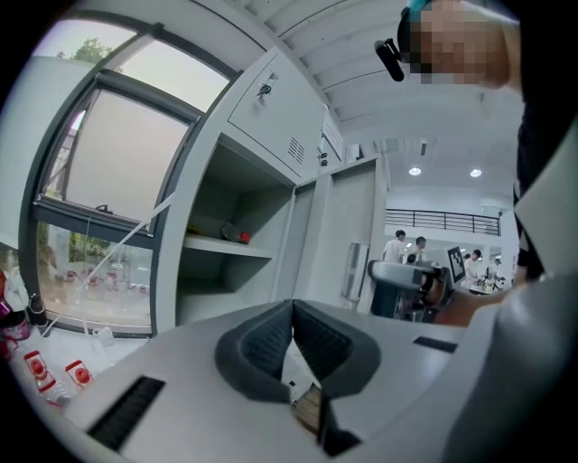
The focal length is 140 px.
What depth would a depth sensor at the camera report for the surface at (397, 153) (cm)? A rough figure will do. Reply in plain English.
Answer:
The camera sees the surface at (397, 153) at a depth of 357 centimeters.
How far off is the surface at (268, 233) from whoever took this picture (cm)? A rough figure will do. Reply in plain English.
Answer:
From the lens, the surface at (268, 233) is about 45 centimeters away.
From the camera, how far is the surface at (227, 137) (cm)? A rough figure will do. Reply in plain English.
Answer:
The surface at (227, 137) lies at roughly 22 centimeters from the camera.
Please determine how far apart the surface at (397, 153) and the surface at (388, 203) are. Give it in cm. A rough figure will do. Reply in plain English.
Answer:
The direct distance between the surface at (397, 153) and the surface at (388, 203) works out to 228 centimeters.
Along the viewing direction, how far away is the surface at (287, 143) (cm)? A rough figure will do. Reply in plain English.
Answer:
Seen from the camera, the surface at (287, 143) lies at a depth of 34 centimeters.
